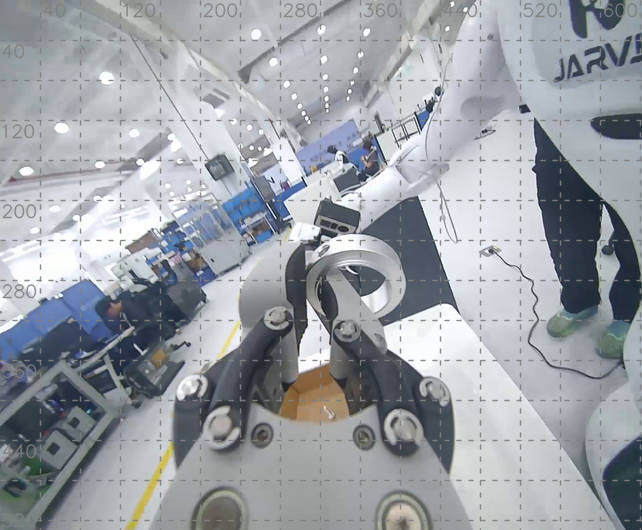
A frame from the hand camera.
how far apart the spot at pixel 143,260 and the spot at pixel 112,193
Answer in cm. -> 379cm.
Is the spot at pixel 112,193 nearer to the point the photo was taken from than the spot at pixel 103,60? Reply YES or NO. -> NO.
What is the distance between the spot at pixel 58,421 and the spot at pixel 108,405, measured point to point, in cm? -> 44cm.
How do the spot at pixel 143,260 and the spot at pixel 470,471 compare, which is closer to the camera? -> The spot at pixel 470,471.
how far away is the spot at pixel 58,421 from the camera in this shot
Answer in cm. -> 203cm.
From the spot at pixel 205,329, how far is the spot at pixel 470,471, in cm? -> 374cm.
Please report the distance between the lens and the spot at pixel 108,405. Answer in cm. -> 242cm.
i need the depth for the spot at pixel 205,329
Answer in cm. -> 355cm.
